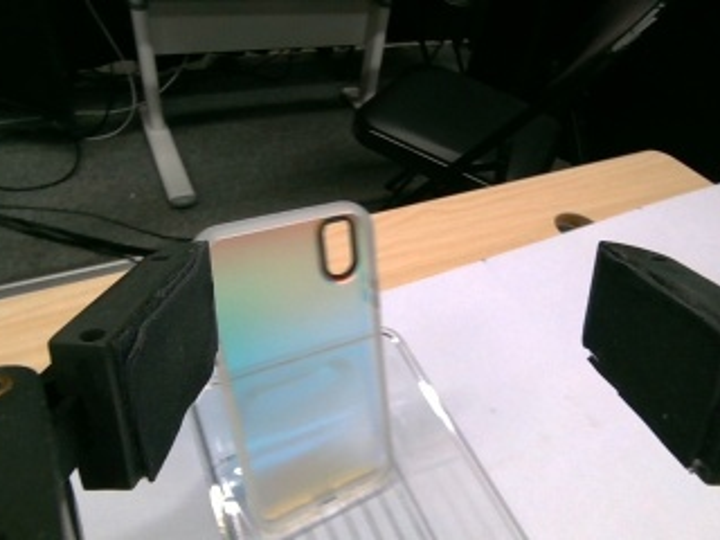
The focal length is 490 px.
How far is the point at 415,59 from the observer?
2249 mm

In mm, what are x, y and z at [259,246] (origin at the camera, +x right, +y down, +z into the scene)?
(-38, -9, 186)

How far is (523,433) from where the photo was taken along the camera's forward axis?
0.29 metres

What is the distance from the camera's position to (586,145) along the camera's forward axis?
135.6 cm

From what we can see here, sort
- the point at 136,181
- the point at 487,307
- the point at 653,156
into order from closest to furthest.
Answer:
1. the point at 487,307
2. the point at 653,156
3. the point at 136,181

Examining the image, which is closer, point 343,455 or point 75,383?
point 75,383

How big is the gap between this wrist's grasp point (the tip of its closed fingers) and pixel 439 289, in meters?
0.26

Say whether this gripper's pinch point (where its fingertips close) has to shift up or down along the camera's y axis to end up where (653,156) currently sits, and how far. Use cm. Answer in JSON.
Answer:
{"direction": "up", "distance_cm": 14.5}

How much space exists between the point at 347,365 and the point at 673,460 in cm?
21.7

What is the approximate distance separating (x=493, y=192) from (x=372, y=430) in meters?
0.33

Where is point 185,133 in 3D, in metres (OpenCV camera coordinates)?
(-0.568, -0.445, 1.605)

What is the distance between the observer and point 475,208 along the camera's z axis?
47.4 cm

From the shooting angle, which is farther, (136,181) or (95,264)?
(136,181)

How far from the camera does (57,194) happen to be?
1329 millimetres

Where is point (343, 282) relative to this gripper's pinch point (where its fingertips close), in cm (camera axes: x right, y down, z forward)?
(-2.0, 0.3, 10.1)

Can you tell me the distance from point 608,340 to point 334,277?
0.13 metres

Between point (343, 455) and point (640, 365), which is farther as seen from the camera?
point (343, 455)

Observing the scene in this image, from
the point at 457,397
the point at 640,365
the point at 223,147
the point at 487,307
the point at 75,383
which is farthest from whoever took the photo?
the point at 223,147

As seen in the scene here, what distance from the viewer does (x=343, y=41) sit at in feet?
5.47

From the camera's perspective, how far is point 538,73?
1274 mm

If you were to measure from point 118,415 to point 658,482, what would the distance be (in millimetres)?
313

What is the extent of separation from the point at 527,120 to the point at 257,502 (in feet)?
2.36

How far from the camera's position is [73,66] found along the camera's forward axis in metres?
1.57

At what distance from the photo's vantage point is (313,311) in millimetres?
211

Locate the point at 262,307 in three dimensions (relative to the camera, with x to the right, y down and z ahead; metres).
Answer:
(-0.039, 0.015, 0.197)

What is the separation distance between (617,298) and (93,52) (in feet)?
6.12

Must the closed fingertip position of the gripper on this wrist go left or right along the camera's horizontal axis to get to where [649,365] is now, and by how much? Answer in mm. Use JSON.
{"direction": "right", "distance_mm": 40}
